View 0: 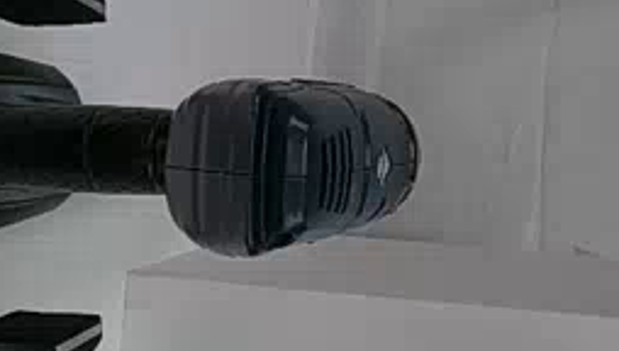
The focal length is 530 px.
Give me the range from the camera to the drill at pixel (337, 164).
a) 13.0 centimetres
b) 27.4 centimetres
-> a
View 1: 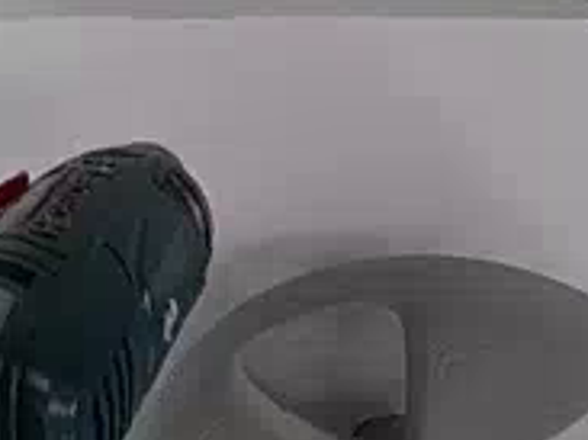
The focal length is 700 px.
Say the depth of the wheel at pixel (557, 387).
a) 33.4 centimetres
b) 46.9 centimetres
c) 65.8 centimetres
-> a
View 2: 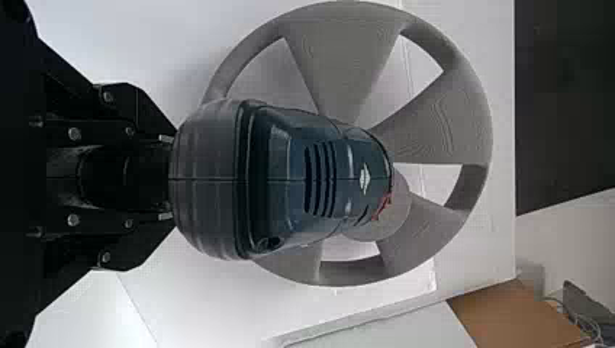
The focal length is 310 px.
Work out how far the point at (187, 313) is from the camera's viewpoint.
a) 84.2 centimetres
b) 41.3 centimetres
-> b
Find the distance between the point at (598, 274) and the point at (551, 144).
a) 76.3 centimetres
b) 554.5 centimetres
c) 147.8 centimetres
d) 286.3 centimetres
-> a
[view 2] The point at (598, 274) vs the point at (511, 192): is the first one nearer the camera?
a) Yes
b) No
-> b
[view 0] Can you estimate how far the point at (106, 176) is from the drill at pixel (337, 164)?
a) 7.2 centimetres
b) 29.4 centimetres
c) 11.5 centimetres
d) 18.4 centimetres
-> a
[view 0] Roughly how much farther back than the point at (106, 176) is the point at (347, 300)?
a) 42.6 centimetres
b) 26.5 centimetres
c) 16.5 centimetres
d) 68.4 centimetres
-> c
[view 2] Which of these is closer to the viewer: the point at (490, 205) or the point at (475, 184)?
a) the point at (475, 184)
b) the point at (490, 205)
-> a
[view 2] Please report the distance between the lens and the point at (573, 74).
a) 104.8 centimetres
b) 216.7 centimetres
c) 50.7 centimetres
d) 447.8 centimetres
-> a
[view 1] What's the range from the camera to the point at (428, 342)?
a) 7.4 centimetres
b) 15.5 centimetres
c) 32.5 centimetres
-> c
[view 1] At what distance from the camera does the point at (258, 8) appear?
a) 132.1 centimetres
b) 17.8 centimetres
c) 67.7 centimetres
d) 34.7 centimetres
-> d
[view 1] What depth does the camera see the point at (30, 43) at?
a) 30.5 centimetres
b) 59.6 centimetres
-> a
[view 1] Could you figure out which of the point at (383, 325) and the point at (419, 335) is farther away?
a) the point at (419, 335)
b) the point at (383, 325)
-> b
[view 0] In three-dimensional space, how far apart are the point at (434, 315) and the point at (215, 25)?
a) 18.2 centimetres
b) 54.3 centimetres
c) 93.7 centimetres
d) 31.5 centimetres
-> d
